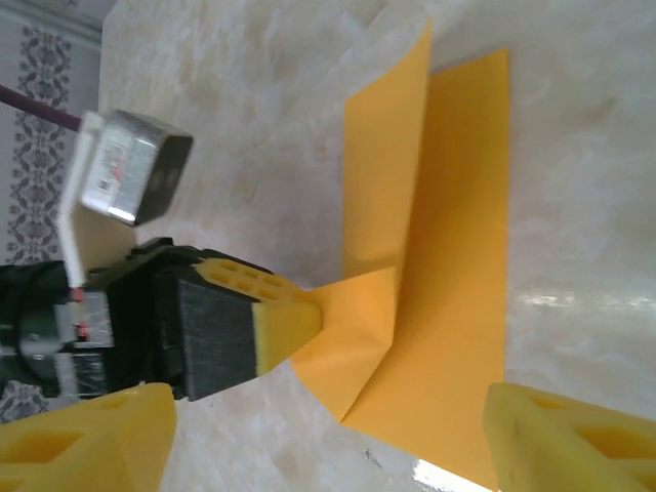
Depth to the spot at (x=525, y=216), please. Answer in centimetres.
16.8
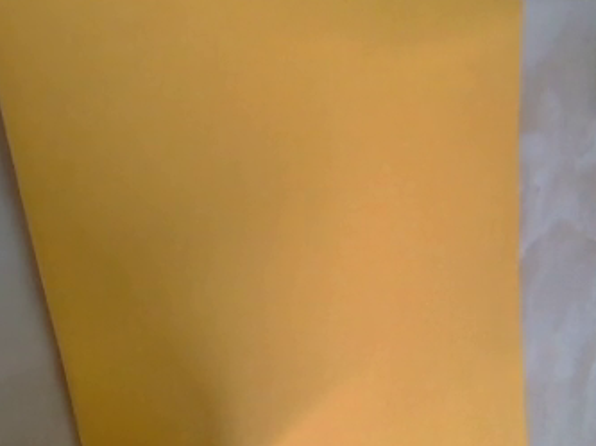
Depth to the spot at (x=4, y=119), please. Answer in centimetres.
6.9
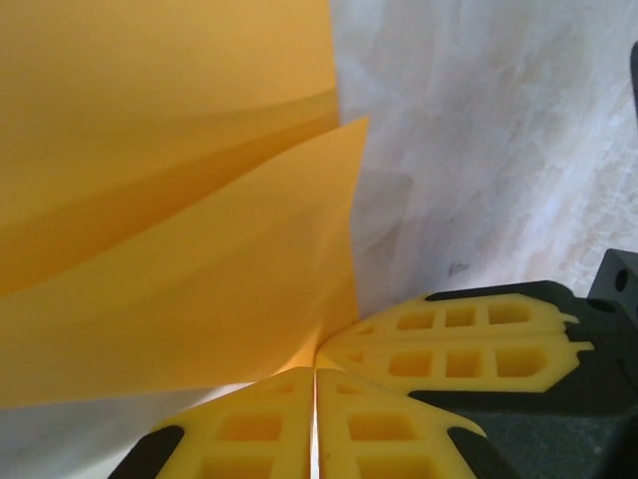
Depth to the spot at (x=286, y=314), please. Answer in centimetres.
9.5
